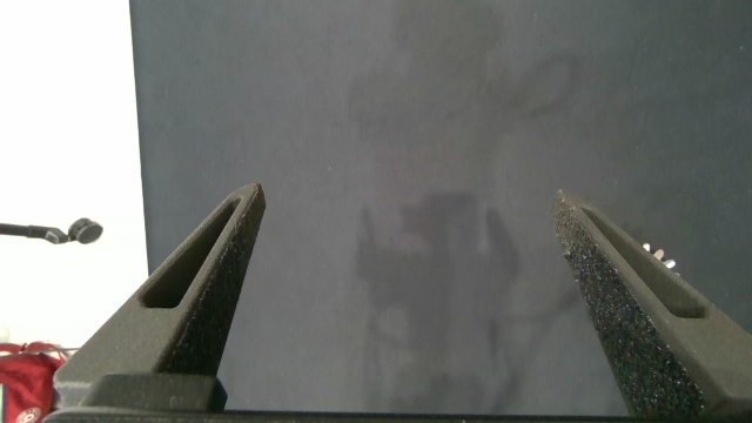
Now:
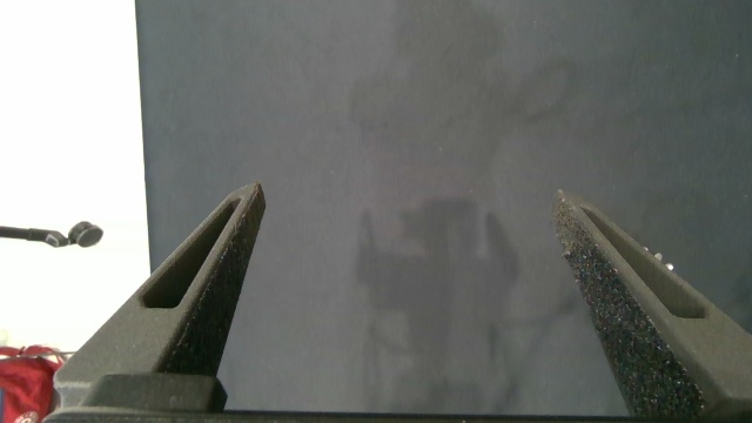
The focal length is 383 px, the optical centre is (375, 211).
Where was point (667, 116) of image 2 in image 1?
[670, 110]
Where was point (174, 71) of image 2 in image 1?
[169, 66]
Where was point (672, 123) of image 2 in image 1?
[675, 117]
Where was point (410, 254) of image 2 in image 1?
[410, 250]
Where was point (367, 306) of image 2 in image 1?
[366, 303]
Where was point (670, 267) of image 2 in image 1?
[671, 264]
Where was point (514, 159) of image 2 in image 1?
[514, 154]
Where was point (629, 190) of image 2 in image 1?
[630, 185]
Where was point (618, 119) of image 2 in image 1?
[620, 113]
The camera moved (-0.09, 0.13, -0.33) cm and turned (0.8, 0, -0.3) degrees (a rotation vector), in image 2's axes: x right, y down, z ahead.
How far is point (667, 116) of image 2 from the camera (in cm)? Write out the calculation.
Same point in image 1: (670, 110)
Lens distortion: small
Without the rotation = (670, 110) rotated by (-0.8, 0, 0.3) degrees = (669, 117)
Parallax in x = 669 − 667 = 2 px, too small to triangulate
Depth by eye ≈ 28.8 cm
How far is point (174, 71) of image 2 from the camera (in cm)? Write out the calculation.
Same point in image 1: (169, 66)
Lens distortion: small
Without the rotation = (169, 66) rotated by (-0.8, 0, 0.3) degrees = (171, 71)
Parallax in x = 171 − 174 = -3 px, too small to triangulate
Depth by eye ≈ 35.7 cm
